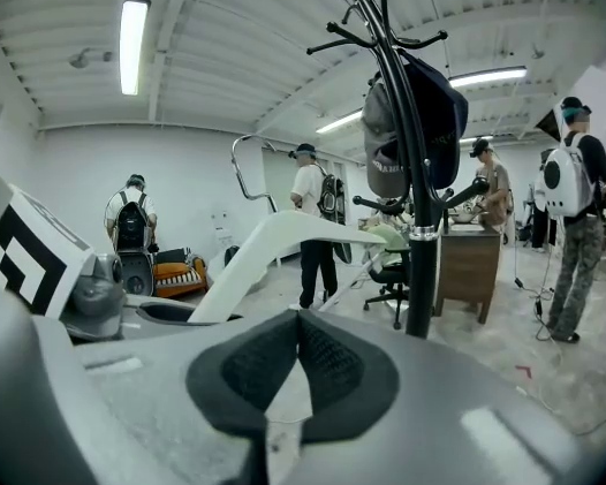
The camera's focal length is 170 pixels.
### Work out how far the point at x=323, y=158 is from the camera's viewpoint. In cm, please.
455.4 cm

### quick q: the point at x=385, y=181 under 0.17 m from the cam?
no

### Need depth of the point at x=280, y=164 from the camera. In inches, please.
147.4 in

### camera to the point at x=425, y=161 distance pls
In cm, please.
23.9 cm

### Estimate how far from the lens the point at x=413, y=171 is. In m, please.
0.268 m

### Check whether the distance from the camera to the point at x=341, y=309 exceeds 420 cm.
no

